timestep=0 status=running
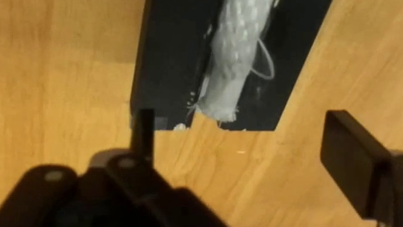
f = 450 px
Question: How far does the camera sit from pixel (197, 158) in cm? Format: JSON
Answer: {"value_cm": 30.2}

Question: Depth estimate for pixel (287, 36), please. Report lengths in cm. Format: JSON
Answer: {"value_cm": 17.4}

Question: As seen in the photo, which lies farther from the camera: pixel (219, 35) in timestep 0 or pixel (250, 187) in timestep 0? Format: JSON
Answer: {"value": "pixel (250, 187) in timestep 0"}

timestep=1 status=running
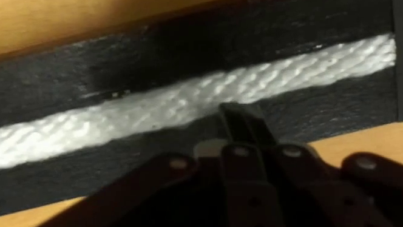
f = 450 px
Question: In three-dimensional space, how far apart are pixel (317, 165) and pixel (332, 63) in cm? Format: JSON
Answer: {"value_cm": 7.2}

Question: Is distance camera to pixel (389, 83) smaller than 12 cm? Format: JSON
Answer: {"value": false}

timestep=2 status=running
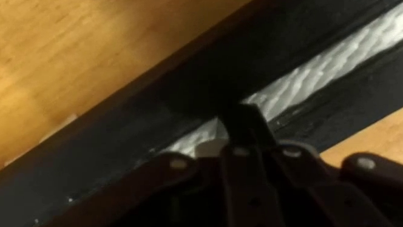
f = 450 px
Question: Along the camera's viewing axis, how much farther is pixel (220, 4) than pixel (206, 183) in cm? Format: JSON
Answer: {"value_cm": 8.5}

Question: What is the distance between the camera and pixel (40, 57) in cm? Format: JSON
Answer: {"value_cm": 21.1}

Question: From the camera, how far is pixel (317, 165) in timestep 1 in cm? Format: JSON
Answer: {"value_cm": 12.6}

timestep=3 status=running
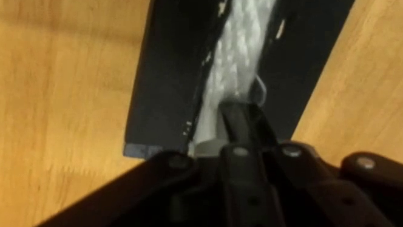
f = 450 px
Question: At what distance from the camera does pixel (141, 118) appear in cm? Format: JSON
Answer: {"value_cm": 17.4}

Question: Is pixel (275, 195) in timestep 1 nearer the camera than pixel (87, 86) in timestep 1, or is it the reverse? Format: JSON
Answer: {"value": "pixel (275, 195) in timestep 1"}

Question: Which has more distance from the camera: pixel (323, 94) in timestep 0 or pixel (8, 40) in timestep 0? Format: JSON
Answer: {"value": "pixel (323, 94) in timestep 0"}

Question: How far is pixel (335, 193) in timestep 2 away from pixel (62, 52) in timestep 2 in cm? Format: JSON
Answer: {"value_cm": 15.3}

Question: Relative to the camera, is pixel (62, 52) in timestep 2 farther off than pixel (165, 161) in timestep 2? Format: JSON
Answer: {"value": true}

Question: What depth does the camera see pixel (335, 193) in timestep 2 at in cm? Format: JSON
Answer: {"value_cm": 10.4}

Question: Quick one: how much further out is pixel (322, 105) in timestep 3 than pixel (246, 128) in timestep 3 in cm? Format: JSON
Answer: {"value_cm": 10.6}

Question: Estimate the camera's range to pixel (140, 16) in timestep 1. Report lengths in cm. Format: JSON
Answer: {"value_cm": 21.8}

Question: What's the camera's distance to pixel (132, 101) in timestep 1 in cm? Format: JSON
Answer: {"value_cm": 18.1}

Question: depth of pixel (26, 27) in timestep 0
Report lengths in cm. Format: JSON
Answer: {"value_cm": 21.2}

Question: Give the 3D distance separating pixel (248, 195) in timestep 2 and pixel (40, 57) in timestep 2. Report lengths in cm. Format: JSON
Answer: {"value_cm": 14.8}

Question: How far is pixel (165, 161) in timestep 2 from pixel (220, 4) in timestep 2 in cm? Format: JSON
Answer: {"value_cm": 11.1}

